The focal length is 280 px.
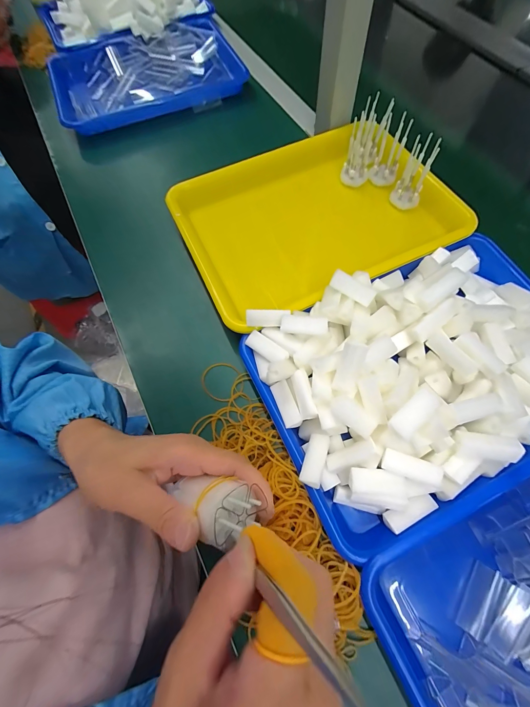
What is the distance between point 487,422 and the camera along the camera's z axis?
0.232 m

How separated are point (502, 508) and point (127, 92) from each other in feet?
2.739

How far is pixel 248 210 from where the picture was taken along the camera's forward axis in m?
0.442

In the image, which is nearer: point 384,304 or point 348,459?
point 348,459

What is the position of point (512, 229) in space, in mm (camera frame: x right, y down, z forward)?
(1313, -639, 1452)

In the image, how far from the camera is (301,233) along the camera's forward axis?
49.2 cm

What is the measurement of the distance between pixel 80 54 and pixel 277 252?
1.818 feet

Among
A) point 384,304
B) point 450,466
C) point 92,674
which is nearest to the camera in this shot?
point 92,674

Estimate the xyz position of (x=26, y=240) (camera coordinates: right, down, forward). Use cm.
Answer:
(-61.7, -28.5, 77.3)

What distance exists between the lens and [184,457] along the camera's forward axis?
0.186 meters

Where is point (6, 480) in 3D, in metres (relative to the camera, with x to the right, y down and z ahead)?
(-0.174, 0.088, 0.191)

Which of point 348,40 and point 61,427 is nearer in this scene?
point 61,427

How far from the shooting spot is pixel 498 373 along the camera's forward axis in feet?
0.782

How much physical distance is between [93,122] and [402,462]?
68.7 cm

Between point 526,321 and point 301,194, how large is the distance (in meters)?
0.346

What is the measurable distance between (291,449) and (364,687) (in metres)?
0.293

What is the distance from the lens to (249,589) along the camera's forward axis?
112 mm

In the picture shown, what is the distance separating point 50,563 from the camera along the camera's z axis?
7.48 inches

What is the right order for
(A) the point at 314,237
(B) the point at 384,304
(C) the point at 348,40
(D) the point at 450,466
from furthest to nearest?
(A) the point at 314,237
(C) the point at 348,40
(B) the point at 384,304
(D) the point at 450,466

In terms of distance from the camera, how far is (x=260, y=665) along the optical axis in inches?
3.44

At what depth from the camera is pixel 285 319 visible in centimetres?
28.0

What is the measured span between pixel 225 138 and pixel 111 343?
918 millimetres
